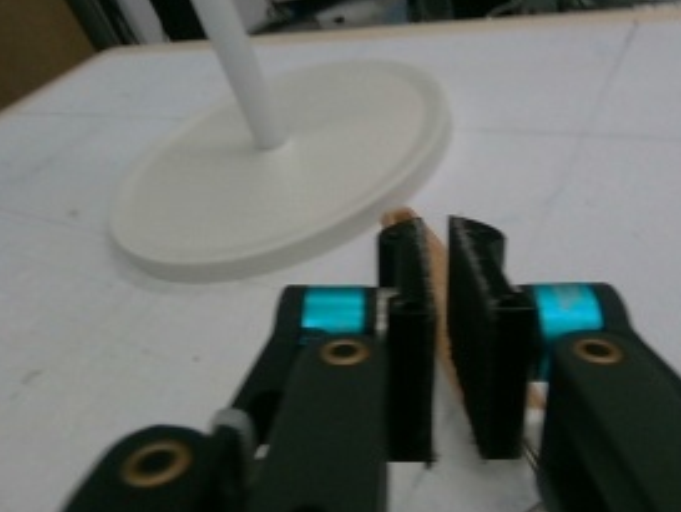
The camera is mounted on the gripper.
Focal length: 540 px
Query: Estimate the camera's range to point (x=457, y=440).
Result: around 16.2 centimetres
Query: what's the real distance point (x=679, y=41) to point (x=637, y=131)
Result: around 9.5 centimetres
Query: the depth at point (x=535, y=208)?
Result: around 22.7 centimetres
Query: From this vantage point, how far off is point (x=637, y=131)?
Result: around 24.3 centimetres
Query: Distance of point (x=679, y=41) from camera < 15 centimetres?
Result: no
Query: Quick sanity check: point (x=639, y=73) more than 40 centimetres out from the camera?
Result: no
